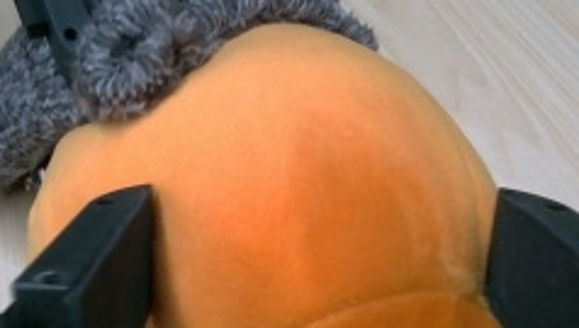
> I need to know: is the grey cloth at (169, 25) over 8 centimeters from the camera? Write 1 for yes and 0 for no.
1
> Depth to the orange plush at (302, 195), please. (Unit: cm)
Around 8.7 centimeters.
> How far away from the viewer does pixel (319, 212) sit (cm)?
About 8.7 centimeters from the camera.
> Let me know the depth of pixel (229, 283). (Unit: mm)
It's roughly 85 millimeters from the lens.
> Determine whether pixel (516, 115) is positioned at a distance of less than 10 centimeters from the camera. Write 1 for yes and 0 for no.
0
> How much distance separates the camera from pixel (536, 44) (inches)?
It's roughly 10.8 inches from the lens.
